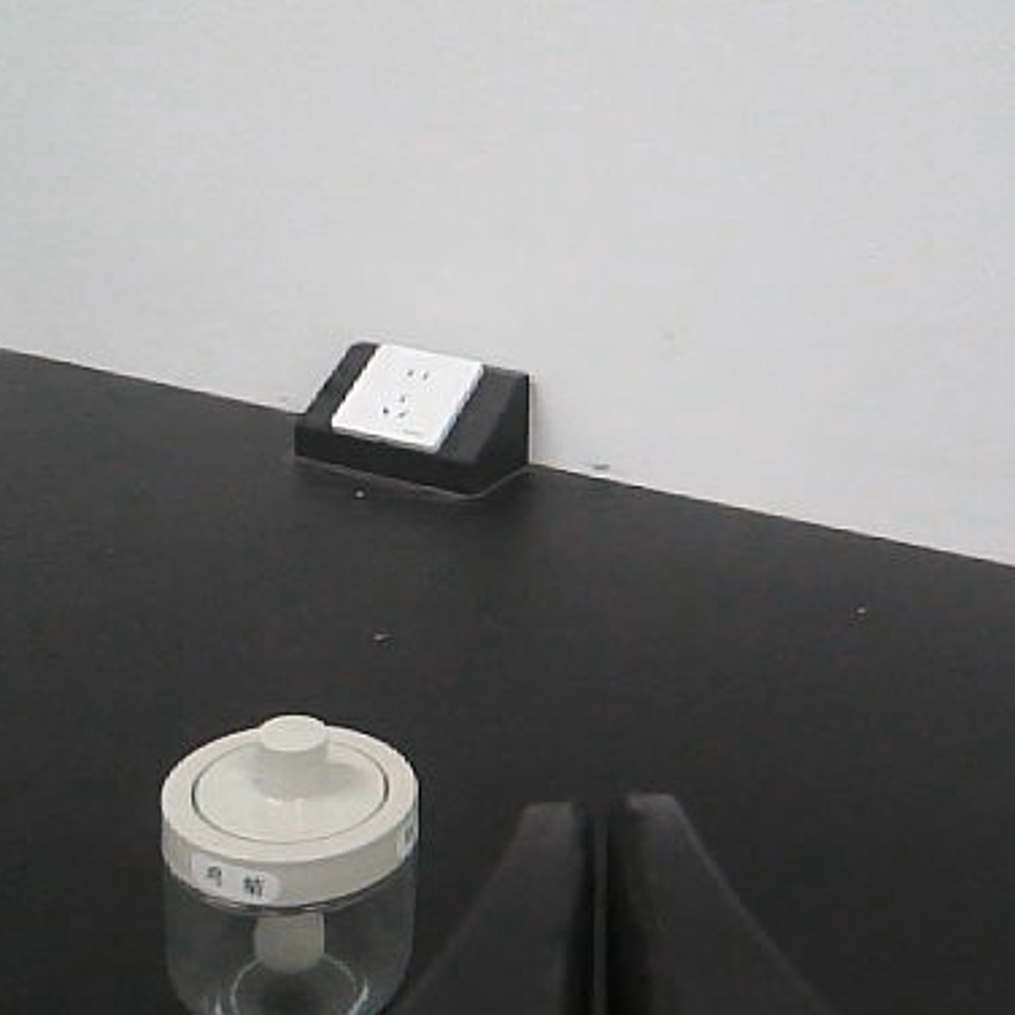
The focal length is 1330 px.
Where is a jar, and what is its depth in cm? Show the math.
Pixel: (292, 816)
Endpoints: (166, 881), (414, 881)
Size in pixels = 414 − 166 = 248 px
Actual size ≈ 7.8 cm
Distance = focal length × actual size ÷ size in pixels = 1330 × 7.8 ÷ 248 = 41.8 cm
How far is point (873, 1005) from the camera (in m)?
0.48
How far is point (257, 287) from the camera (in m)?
1.05
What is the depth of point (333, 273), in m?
1.02
